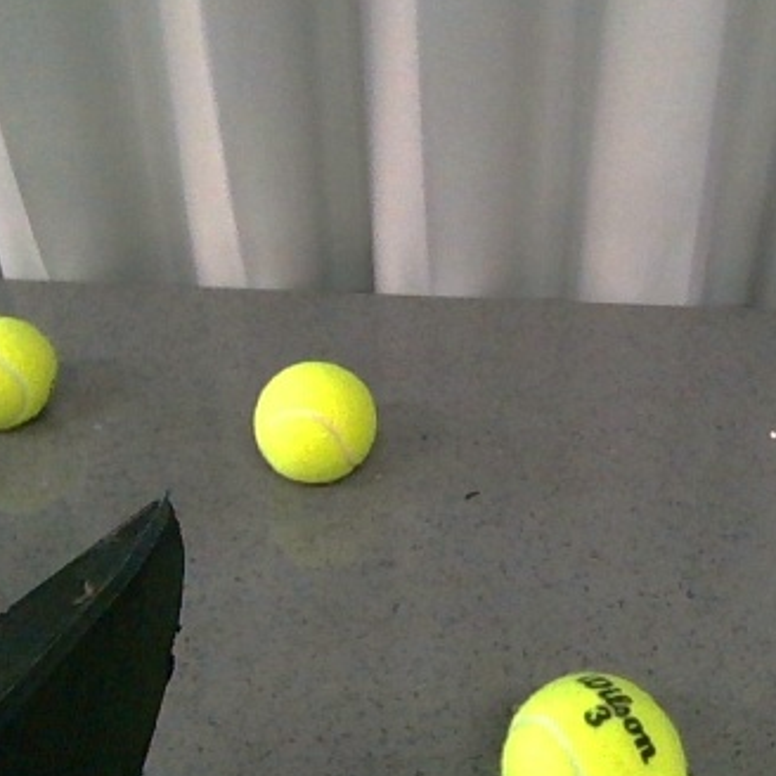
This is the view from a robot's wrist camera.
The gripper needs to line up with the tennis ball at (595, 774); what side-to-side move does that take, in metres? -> 0.029 metres to the right.
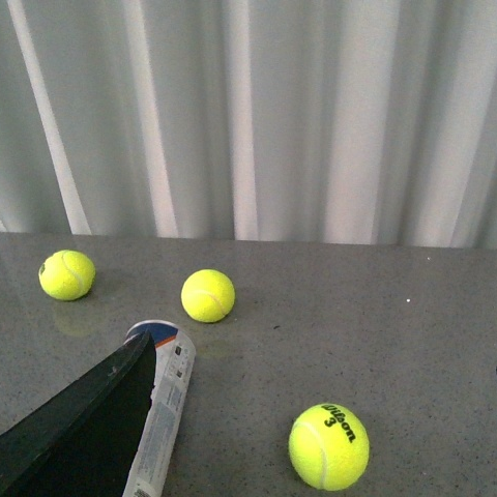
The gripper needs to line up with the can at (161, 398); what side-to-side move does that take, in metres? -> 0.117 metres to the left.
